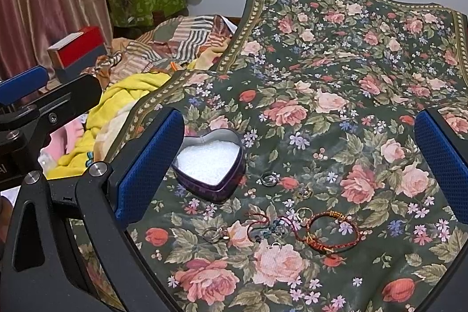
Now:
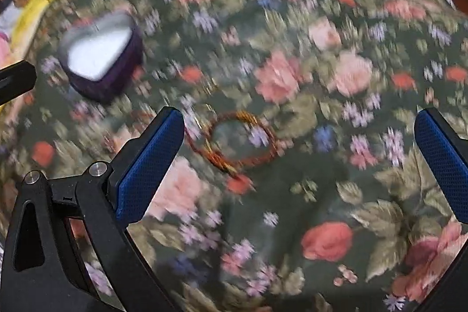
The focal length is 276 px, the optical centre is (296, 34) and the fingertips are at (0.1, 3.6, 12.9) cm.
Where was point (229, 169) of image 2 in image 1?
[326, 251]
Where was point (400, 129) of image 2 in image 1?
[447, 219]
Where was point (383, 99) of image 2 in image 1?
[436, 199]
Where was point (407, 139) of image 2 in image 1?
[452, 224]
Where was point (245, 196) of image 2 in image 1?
[337, 268]
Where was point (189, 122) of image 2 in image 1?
[292, 219]
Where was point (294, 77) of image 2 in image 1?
[370, 185]
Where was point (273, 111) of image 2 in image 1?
[355, 209]
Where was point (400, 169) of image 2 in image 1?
[446, 243]
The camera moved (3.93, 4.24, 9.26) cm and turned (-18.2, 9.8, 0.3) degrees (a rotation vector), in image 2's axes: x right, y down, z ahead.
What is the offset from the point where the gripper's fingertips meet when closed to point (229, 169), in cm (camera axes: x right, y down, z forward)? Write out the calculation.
Same point in image 1: (326, 251)
Lens distortion: too large to triangulate
Estimated depth ≈ 18.8 cm
Right of the camera ≈ -5.1 cm
Down from the camera ≈ 10.4 cm
Offset = (right, down, depth) − fingertips = (-5.1, 10.4, 18.8) − (0.1, 3.6, 12.9) = (-5.2, 6.8, 5.9) cm
Would the fingertips close on that exact spot? no
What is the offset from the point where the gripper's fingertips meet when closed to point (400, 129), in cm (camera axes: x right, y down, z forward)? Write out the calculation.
Same point in image 1: (447, 219)
Lens distortion: too large to triangulate
Estimated depth ≈ 16.9 cm
Right of the camera ≈ 7.0 cm
Down from the camera ≈ 6.4 cm
Offset = (right, down, depth) − fingertips = (7.0, 6.4, 16.9) − (0.1, 3.6, 12.9) = (6.9, 2.8, 4.0) cm
Would the fingertips close on that exact spot? no
